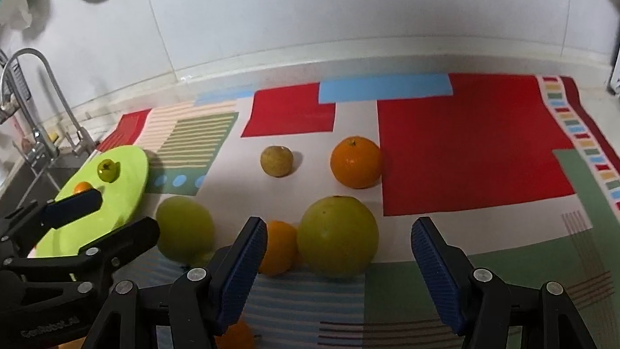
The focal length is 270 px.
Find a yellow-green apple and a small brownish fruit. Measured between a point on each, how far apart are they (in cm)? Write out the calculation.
Yellow-green apple: pixel (337, 235), depth ≈ 13.7 cm
Small brownish fruit: pixel (276, 160), depth ≈ 22.5 cm
Difference across the image ≈ 6.3 cm
Depth difference = 22.5 − 13.7 = 8.8 cm
Total distance = √(difference across the image² + depth difference²) = √(6.3² + 8.8²) = 10.8 cm
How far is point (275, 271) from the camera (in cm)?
15.1
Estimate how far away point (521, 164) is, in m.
0.203
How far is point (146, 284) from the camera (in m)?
0.156
